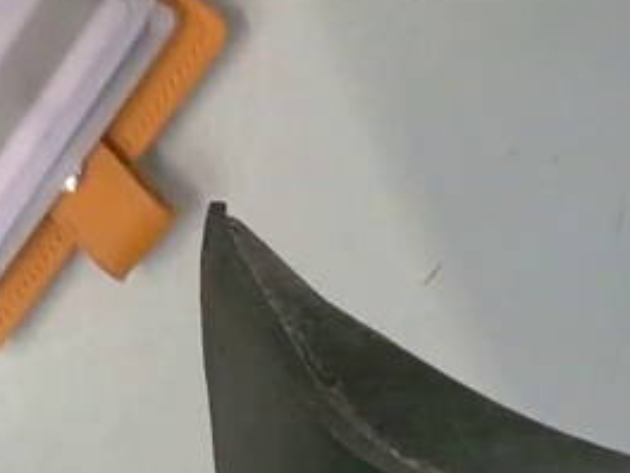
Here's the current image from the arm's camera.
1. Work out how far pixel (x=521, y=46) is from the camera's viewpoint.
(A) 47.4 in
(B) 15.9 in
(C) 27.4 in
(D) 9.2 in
D
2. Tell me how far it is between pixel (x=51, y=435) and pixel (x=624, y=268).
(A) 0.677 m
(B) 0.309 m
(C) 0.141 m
C
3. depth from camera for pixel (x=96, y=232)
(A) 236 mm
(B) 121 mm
A
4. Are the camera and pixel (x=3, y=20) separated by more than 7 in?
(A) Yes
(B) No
A
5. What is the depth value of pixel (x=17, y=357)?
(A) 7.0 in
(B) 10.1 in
B
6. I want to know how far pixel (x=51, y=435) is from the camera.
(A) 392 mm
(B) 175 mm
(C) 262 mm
C
